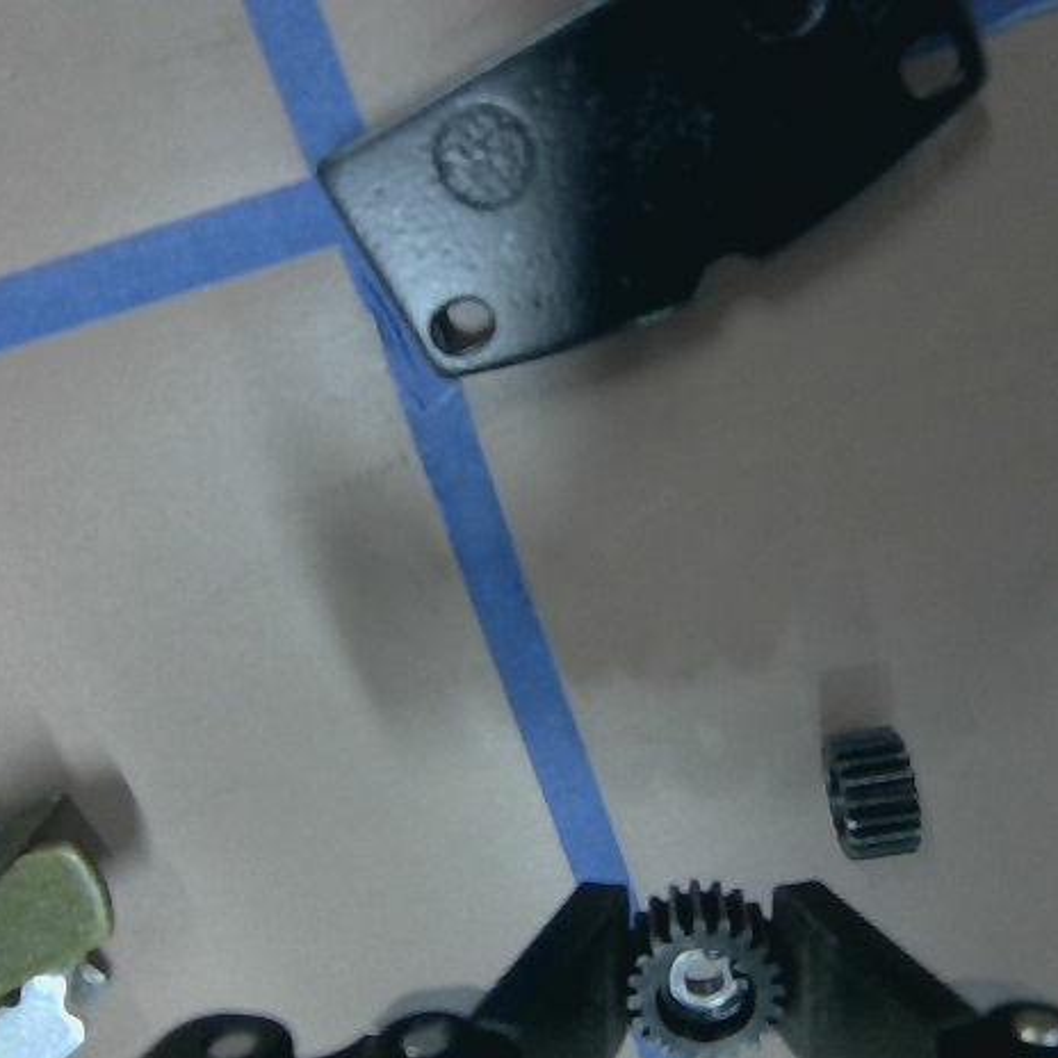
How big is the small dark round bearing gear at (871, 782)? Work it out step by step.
Real size ~ 2.1 cm
Edge pixels: (865, 731), (881, 856)
Apparent size = sqrt((881 - 865)**2 + (856 - 731)**2) = 126 px
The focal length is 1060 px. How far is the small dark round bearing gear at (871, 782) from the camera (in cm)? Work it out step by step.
Depth = focal length * real size / apparent size = 1060 * 2.1 / 126 = 17.7 cm
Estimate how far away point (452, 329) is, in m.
0.160
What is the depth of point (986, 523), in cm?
18.0
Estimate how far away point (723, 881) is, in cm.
20.2
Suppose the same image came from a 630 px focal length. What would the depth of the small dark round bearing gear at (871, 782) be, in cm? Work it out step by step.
Depth = focal length * real size / apparent size = 630 * 2.1 / 126 = 10.5 cm
